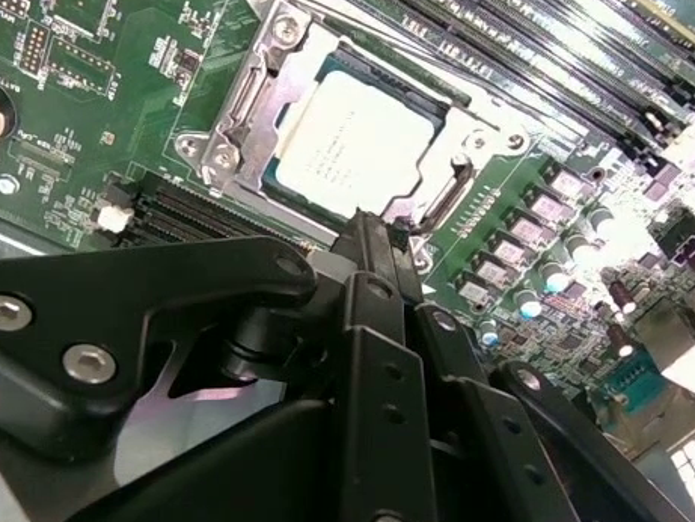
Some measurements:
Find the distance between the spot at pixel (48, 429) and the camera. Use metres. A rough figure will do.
0.07 metres
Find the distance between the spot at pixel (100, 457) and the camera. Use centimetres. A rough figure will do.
7 centimetres
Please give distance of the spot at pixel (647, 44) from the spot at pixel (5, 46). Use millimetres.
197 millimetres
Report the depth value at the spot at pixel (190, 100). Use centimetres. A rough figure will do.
19 centimetres
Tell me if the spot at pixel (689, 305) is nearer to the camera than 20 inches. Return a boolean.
True
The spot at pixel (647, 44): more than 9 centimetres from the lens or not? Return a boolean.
True
